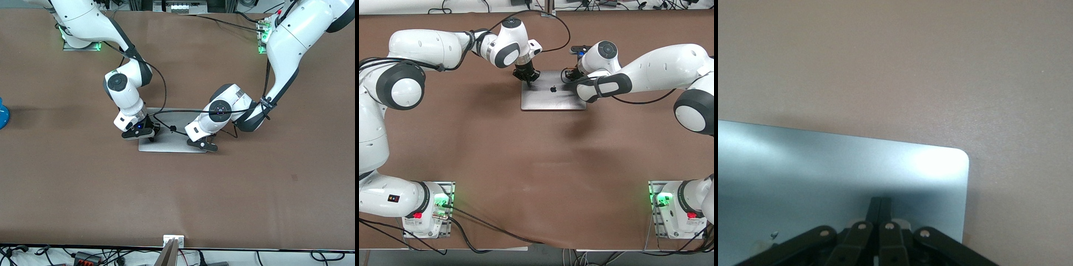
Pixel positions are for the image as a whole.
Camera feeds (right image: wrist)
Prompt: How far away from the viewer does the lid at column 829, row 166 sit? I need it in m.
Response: 0.178 m

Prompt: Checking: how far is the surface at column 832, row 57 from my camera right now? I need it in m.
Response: 0.208 m

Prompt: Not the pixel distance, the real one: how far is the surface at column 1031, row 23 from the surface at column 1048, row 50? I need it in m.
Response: 0.027 m

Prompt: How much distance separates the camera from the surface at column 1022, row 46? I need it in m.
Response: 0.177 m

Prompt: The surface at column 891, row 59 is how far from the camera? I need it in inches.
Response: 7.7 in

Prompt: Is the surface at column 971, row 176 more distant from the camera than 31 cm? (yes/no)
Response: No

